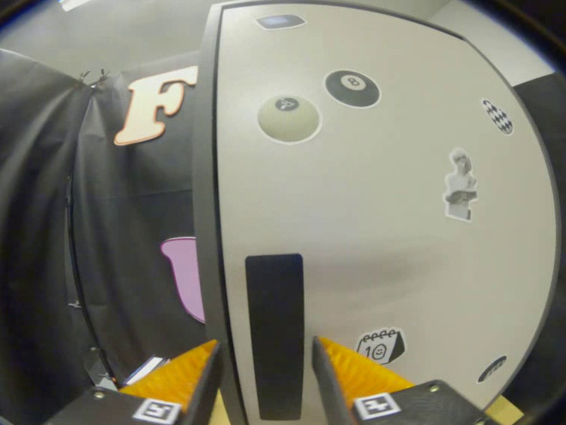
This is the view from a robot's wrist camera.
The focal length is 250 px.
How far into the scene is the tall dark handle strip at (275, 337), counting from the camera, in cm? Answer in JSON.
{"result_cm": 12.8}
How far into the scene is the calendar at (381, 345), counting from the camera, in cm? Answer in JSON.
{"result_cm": 13.0}
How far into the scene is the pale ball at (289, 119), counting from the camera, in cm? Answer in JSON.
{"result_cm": 14.0}
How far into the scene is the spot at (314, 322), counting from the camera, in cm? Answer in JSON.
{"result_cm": 12.9}
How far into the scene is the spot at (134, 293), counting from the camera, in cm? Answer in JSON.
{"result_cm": 58.7}
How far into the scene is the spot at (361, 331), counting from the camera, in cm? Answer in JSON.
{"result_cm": 13.0}
